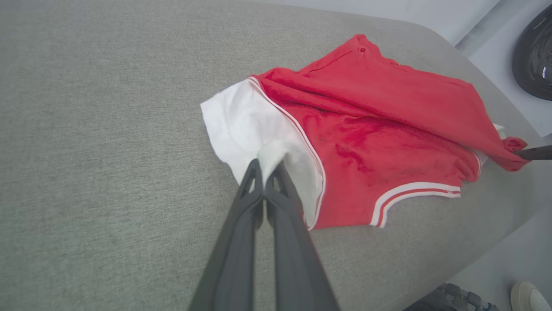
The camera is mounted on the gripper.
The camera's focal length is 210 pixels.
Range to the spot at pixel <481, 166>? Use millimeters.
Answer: 284
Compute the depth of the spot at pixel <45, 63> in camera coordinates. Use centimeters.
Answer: 20.8
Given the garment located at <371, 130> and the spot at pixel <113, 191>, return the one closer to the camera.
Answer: spot at pixel <113, 191>
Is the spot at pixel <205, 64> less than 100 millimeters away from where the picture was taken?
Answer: no
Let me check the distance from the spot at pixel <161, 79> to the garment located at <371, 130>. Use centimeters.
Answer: 24.9
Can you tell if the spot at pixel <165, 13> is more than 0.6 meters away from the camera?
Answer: no
